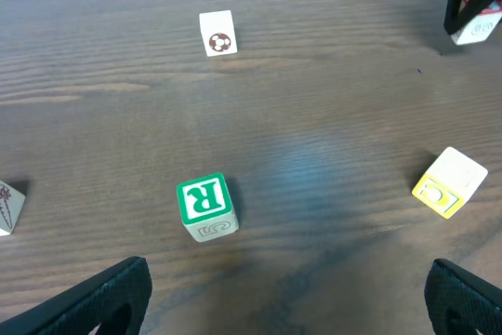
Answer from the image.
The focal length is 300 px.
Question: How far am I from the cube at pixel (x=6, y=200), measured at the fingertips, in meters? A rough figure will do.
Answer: 0.22 m.

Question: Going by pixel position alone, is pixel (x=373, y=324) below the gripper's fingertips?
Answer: Yes.

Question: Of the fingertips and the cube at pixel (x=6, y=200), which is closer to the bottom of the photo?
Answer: The fingertips.

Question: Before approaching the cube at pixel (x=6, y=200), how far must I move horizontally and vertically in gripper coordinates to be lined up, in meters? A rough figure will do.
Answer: Left 0.19 m and down 0.04 m.

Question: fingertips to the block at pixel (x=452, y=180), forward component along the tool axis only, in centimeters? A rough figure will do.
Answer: 10 cm.

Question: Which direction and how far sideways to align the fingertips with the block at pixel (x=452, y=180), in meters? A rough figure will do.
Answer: Right 0.11 m.

